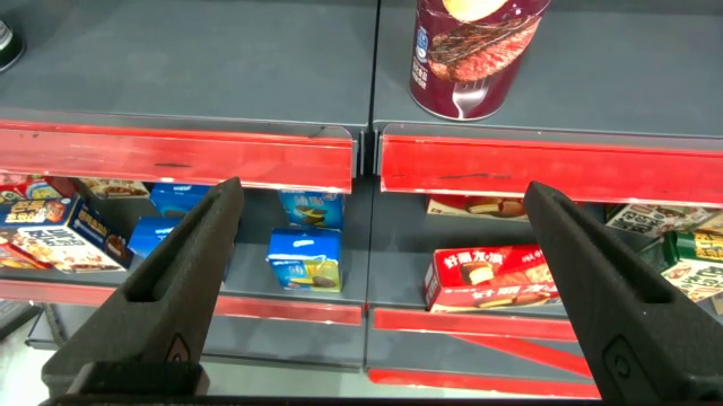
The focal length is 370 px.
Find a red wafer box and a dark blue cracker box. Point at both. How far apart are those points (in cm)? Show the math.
Red wafer box: at (490, 276), depth ≈ 47.6 cm
Dark blue cracker box: at (302, 257), depth ≈ 47.1 cm
Difference across the image ≈ 24.4 cm
Depth difference = 47.6 − 47.1 = 0.5 cm
Total distance = √(difference across the image² + depth difference²) = √(24.4² + 0.5²) = 24.4 cm
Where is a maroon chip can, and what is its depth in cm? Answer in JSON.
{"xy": [472, 33], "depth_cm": 18.4}
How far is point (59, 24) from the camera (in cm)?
30.3
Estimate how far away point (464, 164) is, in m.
0.235
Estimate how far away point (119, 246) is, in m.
0.582
